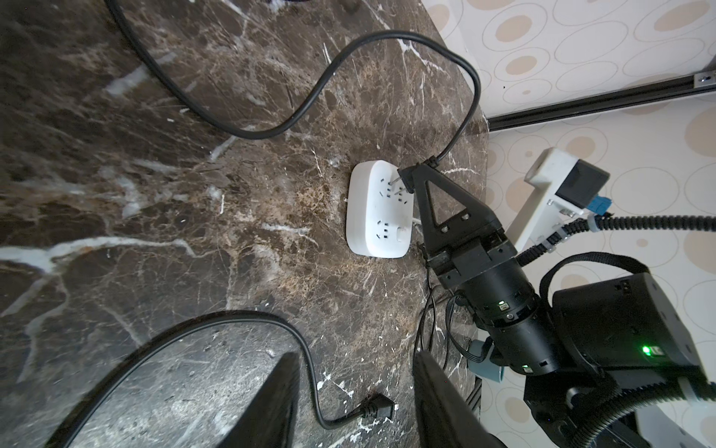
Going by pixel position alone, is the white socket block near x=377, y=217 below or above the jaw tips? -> above
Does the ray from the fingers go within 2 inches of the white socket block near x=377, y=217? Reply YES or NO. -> YES
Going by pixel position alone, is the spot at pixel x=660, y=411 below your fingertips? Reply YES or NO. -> YES
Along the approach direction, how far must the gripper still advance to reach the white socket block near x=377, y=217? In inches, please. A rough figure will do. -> 7
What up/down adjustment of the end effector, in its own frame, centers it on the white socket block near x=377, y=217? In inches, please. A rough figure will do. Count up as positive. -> -1
